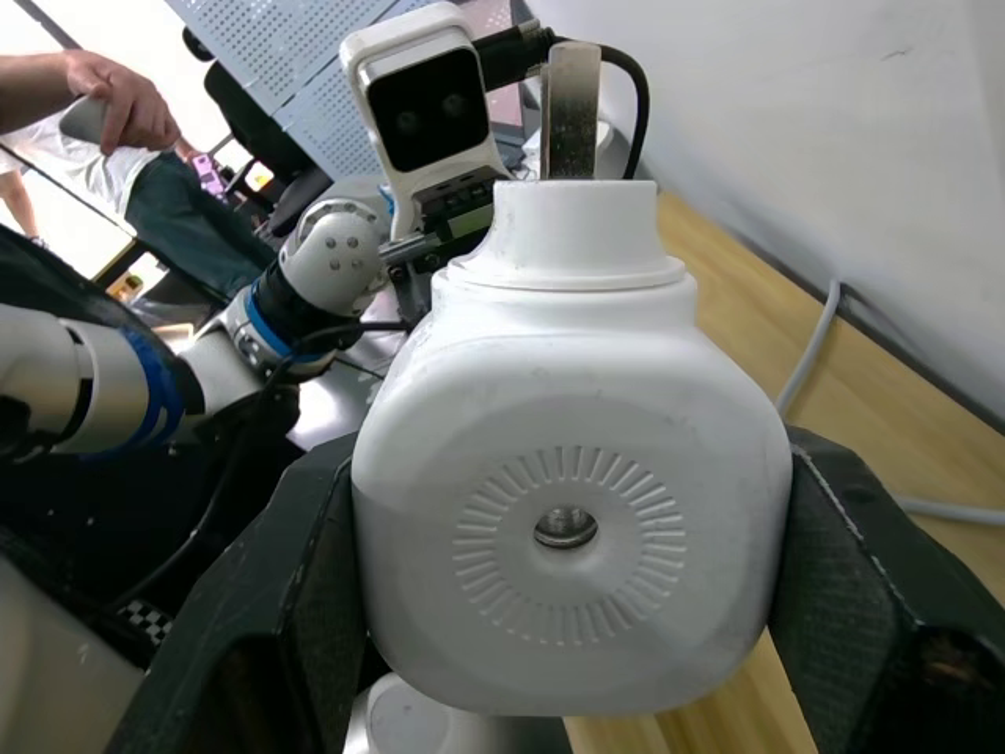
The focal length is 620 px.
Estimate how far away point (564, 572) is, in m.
0.081
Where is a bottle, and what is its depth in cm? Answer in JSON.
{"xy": [573, 470], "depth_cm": 7.6}
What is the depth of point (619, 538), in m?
0.079
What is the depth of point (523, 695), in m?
0.085
